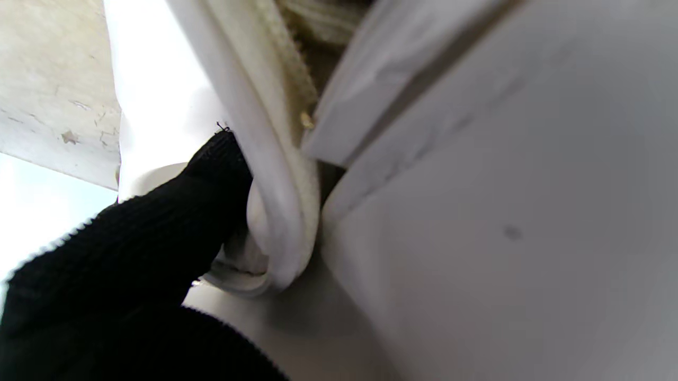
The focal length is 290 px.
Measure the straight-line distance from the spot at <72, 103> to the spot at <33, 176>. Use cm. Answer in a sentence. The distance separating the spot at <72, 103> and the spot at <33, 176> is roughly 61.4 centimeters.
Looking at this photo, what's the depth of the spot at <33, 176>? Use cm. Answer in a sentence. In camera coordinates, the spot at <33, 176> has a depth of 66.9 centimeters.
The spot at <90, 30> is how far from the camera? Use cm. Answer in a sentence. The depth of the spot at <90, 30> is 16.0 centimeters.
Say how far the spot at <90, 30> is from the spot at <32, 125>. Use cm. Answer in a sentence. Measured point to point, the spot at <90, 30> and the spot at <32, 125> are 32.6 centimeters apart.
